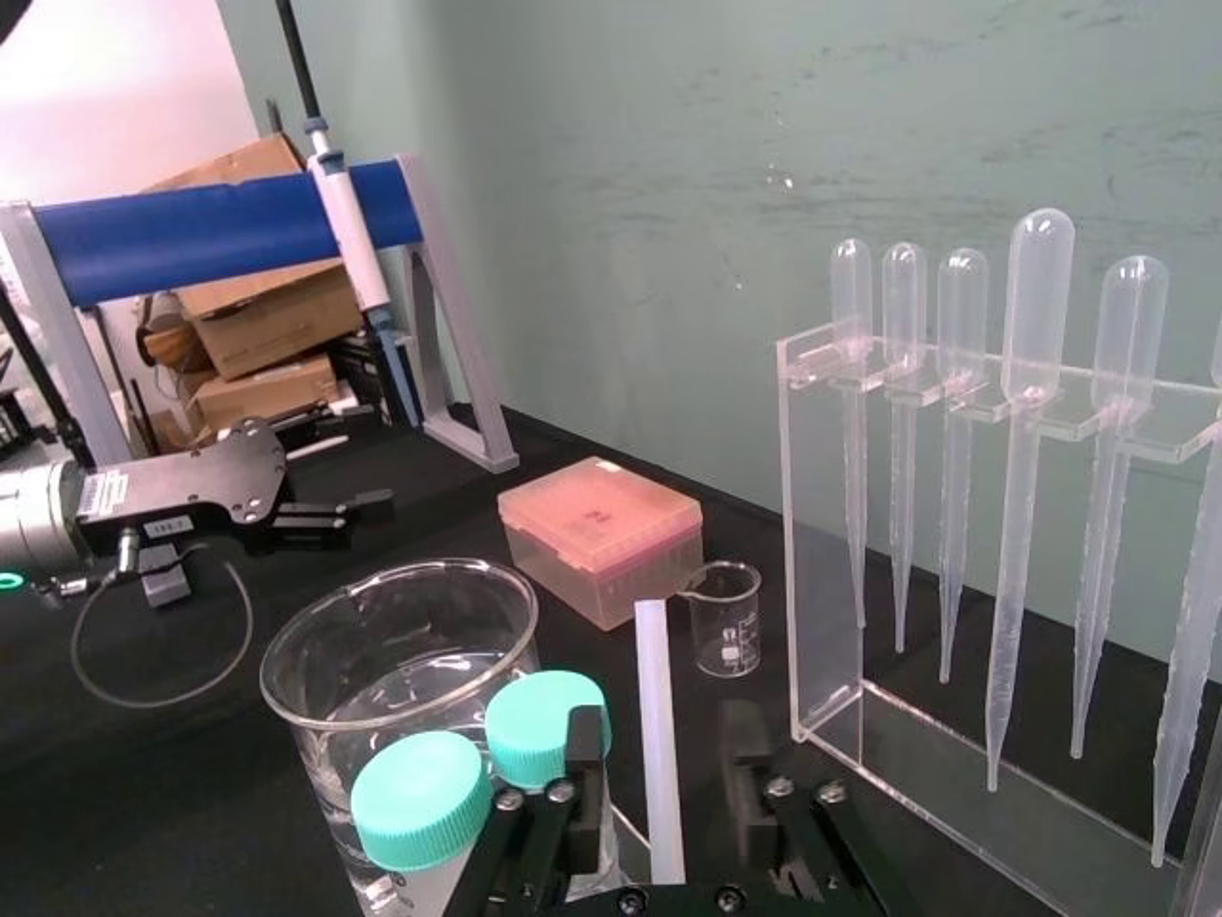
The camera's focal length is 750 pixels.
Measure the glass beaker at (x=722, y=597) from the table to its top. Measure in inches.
about 1.8 inches
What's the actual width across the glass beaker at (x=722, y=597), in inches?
about 1.3 inches
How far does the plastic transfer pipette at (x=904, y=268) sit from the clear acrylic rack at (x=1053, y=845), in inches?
about 8.6 inches
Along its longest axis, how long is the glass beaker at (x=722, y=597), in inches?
about 2.4 inches
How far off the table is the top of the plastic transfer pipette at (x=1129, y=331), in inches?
about 8.6 inches
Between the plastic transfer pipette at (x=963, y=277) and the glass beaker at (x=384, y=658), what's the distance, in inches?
about 9.5 inches
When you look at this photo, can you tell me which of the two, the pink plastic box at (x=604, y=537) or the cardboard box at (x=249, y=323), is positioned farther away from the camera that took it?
the cardboard box
